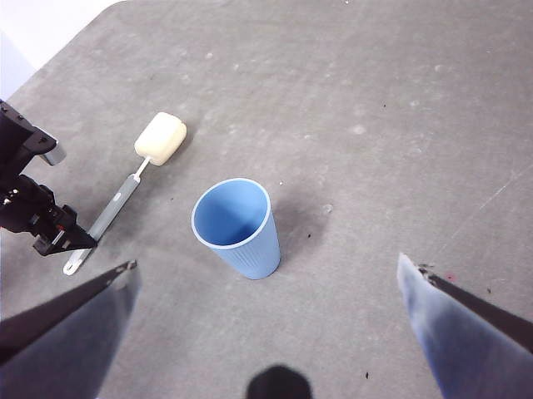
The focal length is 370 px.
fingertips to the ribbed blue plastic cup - 30.0 cm
